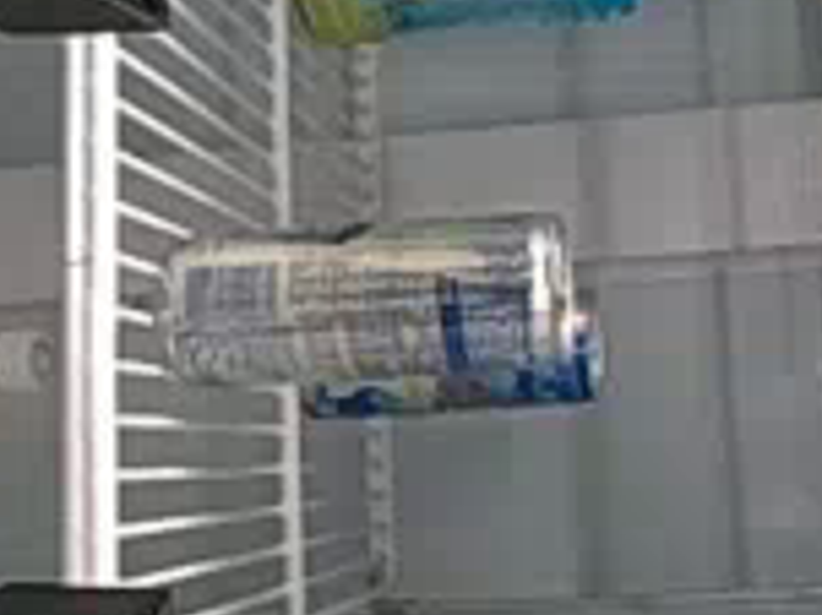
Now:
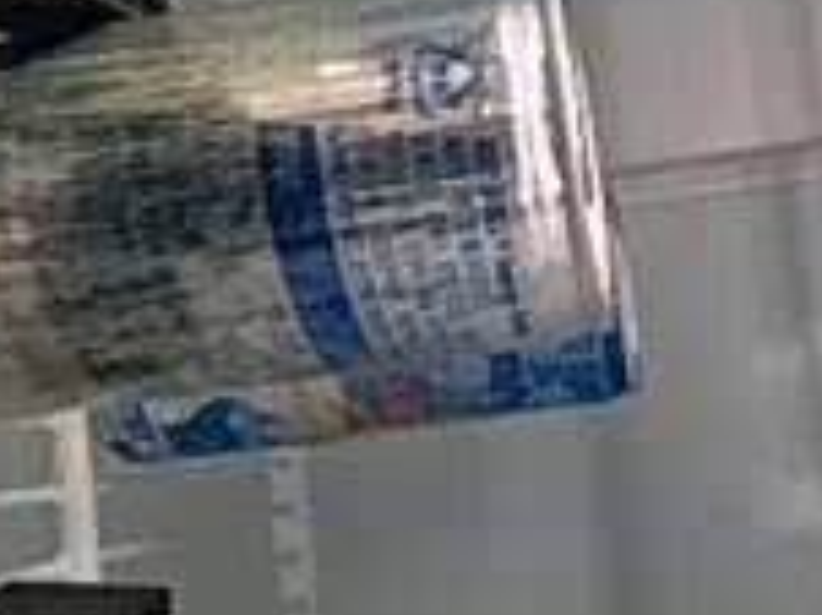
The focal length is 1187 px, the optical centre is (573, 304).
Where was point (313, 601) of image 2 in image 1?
[390, 523]
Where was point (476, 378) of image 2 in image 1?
[508, 384]
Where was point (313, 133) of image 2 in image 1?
[454, 280]
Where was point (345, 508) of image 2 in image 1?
[414, 465]
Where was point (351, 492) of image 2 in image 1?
[418, 454]
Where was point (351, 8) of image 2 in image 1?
[471, 227]
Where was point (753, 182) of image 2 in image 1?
[698, 274]
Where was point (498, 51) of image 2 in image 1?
[528, 252]
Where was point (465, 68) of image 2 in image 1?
[515, 258]
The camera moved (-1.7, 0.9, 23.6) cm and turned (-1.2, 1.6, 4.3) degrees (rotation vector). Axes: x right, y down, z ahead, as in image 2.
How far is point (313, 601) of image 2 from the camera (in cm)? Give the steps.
Match in image 1: (390, 523)
Lens distortion: small
With the camera's turn undone = (390, 523) rotated by (1.2, -1.6, -4.3) degrees = (373, 513)
Shift in y = 513 - 601 = -88 px
Pixels from centre = 513 - 304 = 209 px
Depth = (focal length * move down - pixels from centre * move ahead) / shift = (1187 * 0.9 - 209 * 23.6) / (-88) = (1068.3 - 4932.4) / (-88) = -3864.1 / (-88) = 43.9 cm
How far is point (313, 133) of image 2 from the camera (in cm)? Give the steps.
Match in image 1: (454, 280)
Lens distortion: small
With the camera's turn undone = (454, 280) rotated by (1.2, -1.6, -4.3) degrees = (418, 265)
Shift in y = 265 - 133 = 132 px
Pixels from centre = 265 - 304 = -39 px
Depth = (focal length * move down - pixels from centre * move ahead) / shift = (1187 * 0.9 - (-39) * 23.6) / 132 = (1068.3 - (-920.4)) / 132 = 1988.7 / 132 = 15.1 cm
